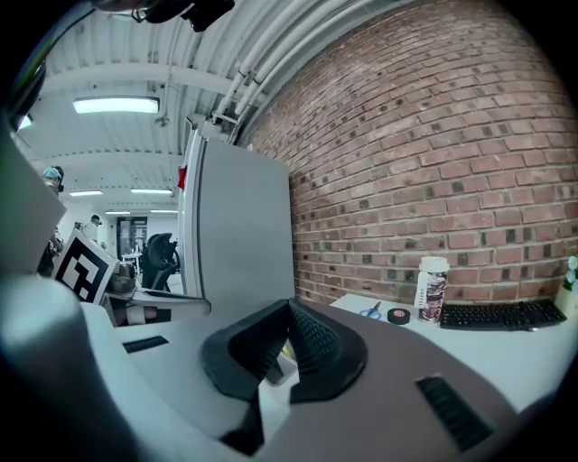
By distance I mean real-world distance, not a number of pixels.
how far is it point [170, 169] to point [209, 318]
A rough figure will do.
3.59 meters.
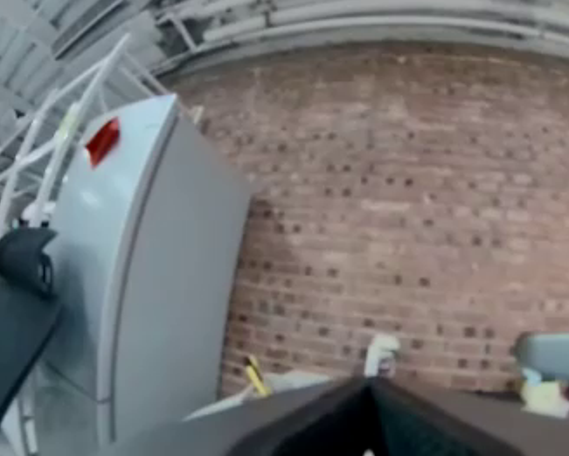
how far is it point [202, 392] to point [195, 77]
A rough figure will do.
2.00 meters.
